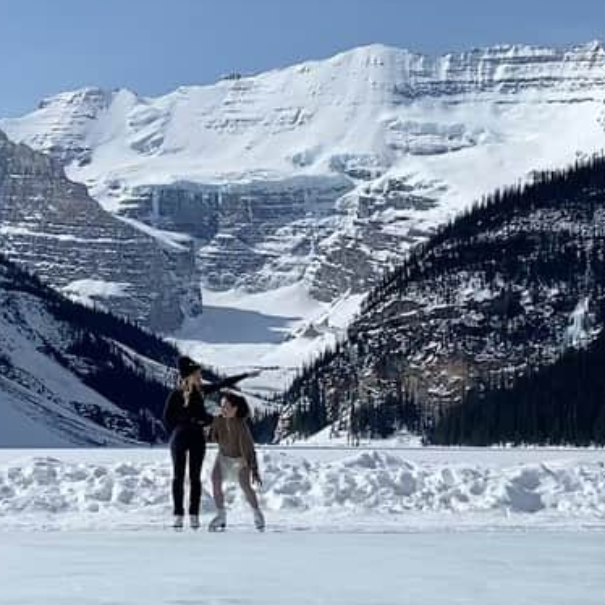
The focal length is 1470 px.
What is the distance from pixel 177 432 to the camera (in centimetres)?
2233

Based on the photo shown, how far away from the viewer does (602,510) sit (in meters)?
26.4

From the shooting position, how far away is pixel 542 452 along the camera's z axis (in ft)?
192

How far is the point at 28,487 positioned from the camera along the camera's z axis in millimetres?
26905

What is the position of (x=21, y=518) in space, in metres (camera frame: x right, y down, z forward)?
(-4.69, 3.61, 24.58)

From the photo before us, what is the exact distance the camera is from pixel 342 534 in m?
22.4

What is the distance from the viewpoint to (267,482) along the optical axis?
27485 mm

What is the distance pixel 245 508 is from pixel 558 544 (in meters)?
7.26

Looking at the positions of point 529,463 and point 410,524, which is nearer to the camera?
point 410,524

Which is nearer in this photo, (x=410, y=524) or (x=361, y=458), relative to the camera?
(x=410, y=524)

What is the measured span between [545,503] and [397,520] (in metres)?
3.38

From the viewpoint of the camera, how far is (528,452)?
167 feet

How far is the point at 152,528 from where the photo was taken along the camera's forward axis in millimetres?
23555

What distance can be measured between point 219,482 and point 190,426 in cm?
116

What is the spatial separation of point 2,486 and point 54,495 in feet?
3.47

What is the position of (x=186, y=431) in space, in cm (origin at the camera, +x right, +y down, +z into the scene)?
(-175, 194, 2224)

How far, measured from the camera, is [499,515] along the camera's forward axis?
85.3 ft

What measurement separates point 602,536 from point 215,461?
6031mm

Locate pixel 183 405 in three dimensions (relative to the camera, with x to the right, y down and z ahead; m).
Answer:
(-1.80, 1.55, 22.27)

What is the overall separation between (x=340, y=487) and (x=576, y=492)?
4343 millimetres
